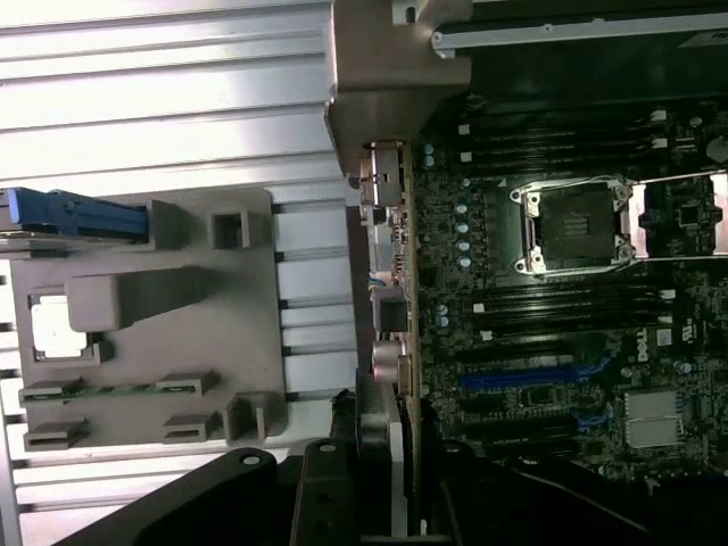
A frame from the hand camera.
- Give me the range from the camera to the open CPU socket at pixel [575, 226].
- Approx. 35.0 centimetres
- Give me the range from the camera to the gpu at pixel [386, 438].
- Approx. 11.4 centimetres
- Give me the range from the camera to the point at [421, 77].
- Approx. 8.9 centimetres
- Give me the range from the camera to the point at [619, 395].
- Approx. 36.0 centimetres
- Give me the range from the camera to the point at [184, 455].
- Approx. 38.3 centimetres
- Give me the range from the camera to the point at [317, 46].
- Approx. 36.2 centimetres
